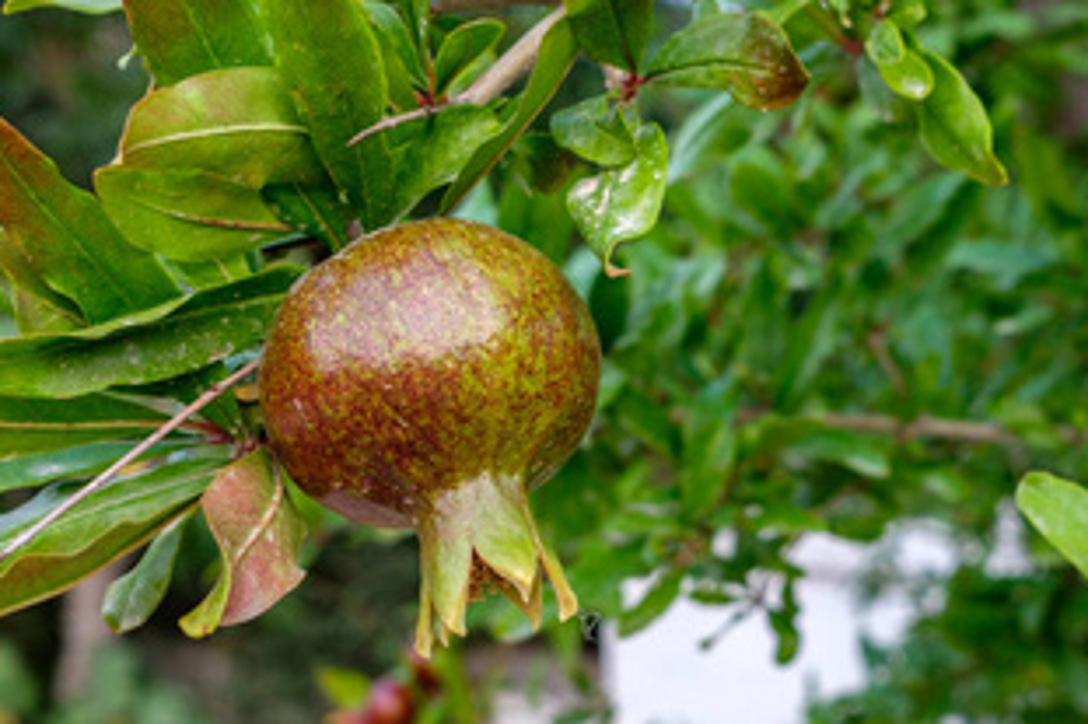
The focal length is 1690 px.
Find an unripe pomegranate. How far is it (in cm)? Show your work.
Position in the image: (435, 403)
Edge pixels: (386, 229), (537, 624)
Size in the image = sqrt((537 - 386)^2 + (624 - 229)^2) = 423 px
Physical size: about 8.5 cm
Distance from the camera = focal length * physical size / size in the image = 1690 * 8.5 / 423 = 34.0 cm
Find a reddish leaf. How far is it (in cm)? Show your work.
Position in the image: (250, 543)
Edge pixels: (236, 624), (264, 452)
Size in the image = sqrt((264 - 236)^2 + (624 - 452)^2) = 174 px
Physical size: about 3.5 cm
Distance from the camera = focal length * physical size / size in the image = 1690 * 3.5 / 174 = 34.0 cm
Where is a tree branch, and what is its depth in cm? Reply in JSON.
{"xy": [124, 463], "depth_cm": 33.9}
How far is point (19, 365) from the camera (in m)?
0.339
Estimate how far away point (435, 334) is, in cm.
33.3
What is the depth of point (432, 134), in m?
0.356
